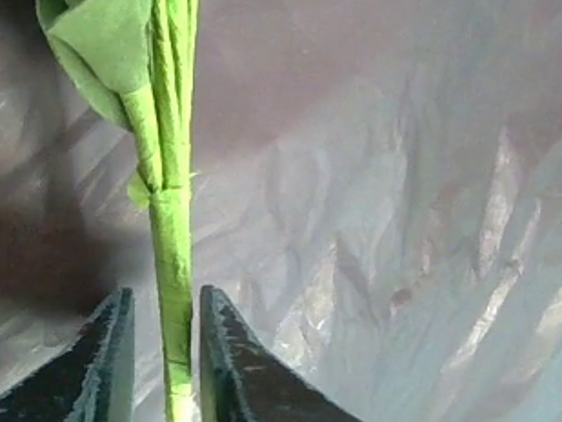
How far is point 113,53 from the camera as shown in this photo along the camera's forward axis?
100mm

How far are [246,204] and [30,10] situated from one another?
2.94 inches

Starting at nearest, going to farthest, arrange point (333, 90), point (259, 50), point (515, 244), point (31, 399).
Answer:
1. point (31, 399)
2. point (259, 50)
3. point (333, 90)
4. point (515, 244)

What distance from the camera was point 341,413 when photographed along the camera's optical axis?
89 millimetres

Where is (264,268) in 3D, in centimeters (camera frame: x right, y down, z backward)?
(-0.5, 1.5, -18.5)

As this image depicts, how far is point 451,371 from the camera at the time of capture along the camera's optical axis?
0.990ft

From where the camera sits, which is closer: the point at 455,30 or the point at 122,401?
the point at 122,401

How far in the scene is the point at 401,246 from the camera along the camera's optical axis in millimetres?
236

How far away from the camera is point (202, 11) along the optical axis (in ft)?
0.457

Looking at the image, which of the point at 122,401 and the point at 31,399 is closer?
the point at 31,399

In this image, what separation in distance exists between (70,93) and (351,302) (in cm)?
12.9

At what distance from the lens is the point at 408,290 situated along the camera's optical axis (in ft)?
0.819

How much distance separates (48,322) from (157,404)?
1.79 inches

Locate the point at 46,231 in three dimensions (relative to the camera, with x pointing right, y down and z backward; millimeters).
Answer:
(-44, 4, -128)

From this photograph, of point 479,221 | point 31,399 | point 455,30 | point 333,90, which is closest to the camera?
point 31,399

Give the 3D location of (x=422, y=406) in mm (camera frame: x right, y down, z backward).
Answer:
(57, 80, -300)

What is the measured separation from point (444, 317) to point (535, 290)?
5.3 cm

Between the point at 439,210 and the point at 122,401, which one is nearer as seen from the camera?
the point at 122,401

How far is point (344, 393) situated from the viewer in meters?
0.244

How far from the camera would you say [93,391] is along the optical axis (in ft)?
0.299

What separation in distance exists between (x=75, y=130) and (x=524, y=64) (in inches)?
6.95

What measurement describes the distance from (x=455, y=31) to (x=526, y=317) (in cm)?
14.7

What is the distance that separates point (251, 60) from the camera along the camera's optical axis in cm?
15.5
